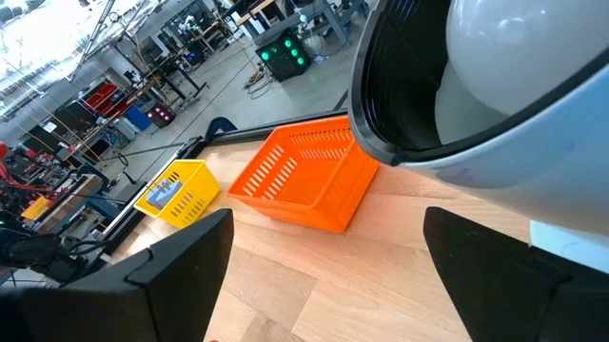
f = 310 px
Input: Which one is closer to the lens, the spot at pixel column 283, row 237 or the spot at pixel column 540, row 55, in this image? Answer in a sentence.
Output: For the spot at pixel column 283, row 237 versus the spot at pixel column 540, row 55, closer to the camera is the spot at pixel column 540, row 55.
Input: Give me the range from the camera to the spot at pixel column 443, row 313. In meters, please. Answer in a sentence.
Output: Measured from the camera, the spot at pixel column 443, row 313 is 0.187 meters away.
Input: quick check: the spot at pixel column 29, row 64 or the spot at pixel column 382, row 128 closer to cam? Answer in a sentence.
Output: Out of the spot at pixel column 29, row 64 and the spot at pixel column 382, row 128, closest to the camera is the spot at pixel column 382, row 128.
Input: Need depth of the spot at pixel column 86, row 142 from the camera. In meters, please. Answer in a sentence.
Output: From where the picture was taken, the spot at pixel column 86, row 142 is about 3.995 meters away.
